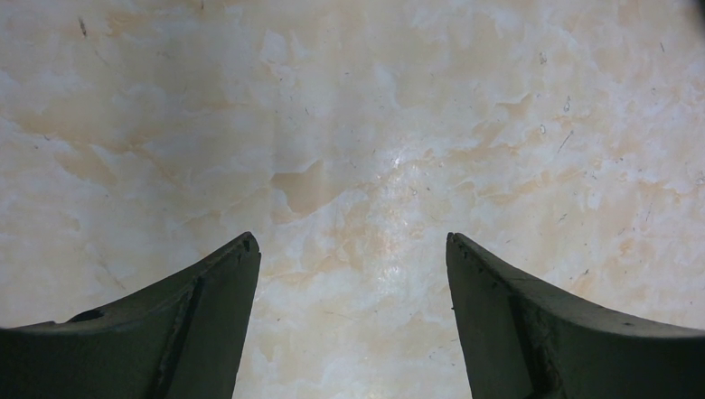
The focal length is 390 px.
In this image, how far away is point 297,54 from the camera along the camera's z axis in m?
0.211

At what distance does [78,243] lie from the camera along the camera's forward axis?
0.654 ft

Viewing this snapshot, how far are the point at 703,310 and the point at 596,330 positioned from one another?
1.344 feet

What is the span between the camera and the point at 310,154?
0.224 meters

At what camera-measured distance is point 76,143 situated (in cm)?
19.0

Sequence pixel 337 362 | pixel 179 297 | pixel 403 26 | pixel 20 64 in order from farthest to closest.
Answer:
1. pixel 337 362
2. pixel 403 26
3. pixel 20 64
4. pixel 179 297

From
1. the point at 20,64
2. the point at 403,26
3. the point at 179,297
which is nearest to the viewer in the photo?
the point at 179,297

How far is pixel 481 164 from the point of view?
256 millimetres

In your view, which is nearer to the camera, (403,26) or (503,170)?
(403,26)

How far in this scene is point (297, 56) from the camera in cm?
21.1

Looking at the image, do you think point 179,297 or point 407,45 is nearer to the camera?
point 179,297

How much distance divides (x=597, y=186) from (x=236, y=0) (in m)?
0.274

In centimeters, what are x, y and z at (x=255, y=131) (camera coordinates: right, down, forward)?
(-5.3, -3.7, 21.3)

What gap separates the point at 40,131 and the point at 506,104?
262 millimetres

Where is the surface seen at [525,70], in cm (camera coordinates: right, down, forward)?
(11.3, -8.4, 25.2)

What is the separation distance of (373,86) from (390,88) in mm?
10

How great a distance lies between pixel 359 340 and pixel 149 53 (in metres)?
0.207

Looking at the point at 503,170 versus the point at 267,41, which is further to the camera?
the point at 503,170

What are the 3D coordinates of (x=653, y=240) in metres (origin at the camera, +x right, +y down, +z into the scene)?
(0.245, 0.033, 0.316)

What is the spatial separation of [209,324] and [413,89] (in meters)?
0.182

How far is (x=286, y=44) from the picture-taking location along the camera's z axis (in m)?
0.208

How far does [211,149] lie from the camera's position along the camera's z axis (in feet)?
0.684

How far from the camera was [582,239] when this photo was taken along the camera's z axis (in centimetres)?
29.4
